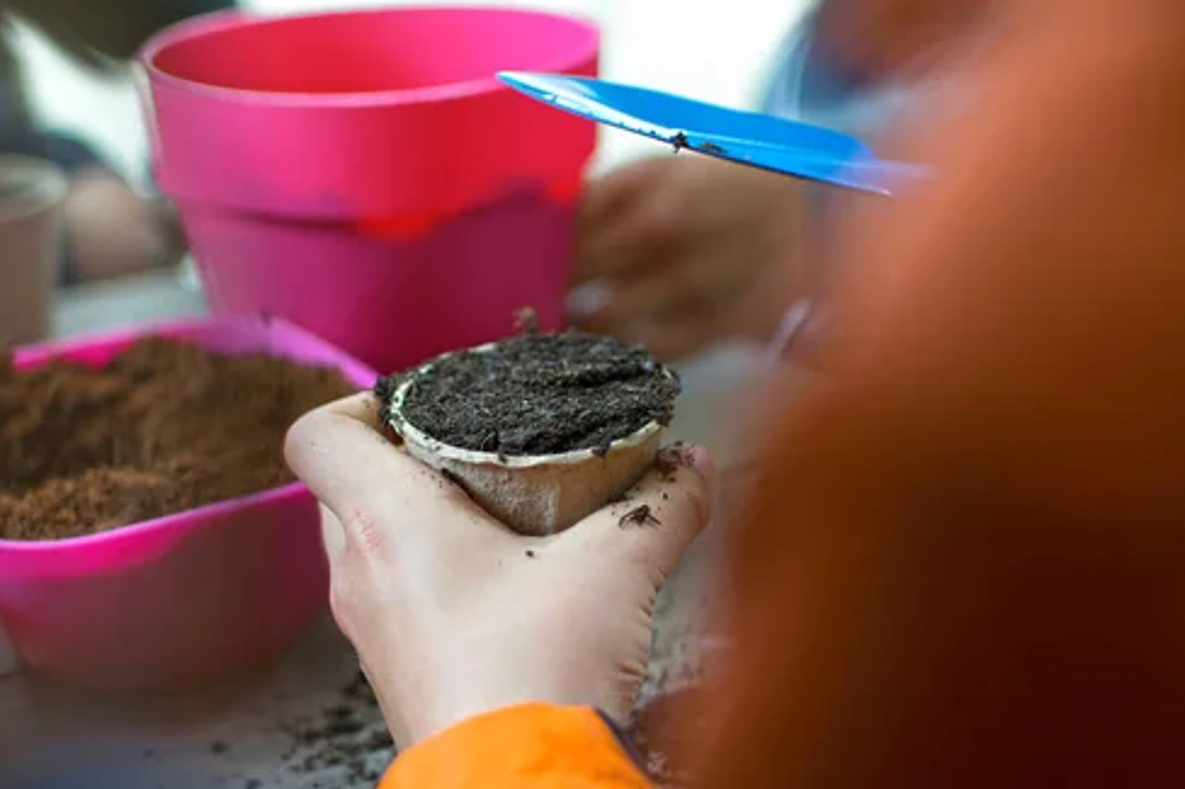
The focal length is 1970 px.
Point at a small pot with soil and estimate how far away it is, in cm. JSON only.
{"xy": [535, 423], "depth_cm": 43.9}
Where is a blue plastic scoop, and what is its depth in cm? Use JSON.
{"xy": [719, 132], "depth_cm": 42.8}
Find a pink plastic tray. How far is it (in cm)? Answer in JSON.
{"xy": [151, 566], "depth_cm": 49.0}
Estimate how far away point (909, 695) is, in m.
0.333
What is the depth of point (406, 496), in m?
0.435
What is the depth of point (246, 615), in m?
0.516
